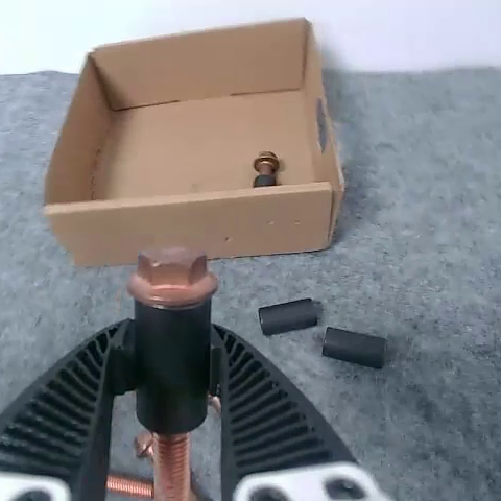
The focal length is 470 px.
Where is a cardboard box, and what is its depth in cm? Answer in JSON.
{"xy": [172, 115], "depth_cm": 44.0}
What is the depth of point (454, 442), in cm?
25.4
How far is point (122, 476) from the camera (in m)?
0.269
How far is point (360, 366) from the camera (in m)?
0.284
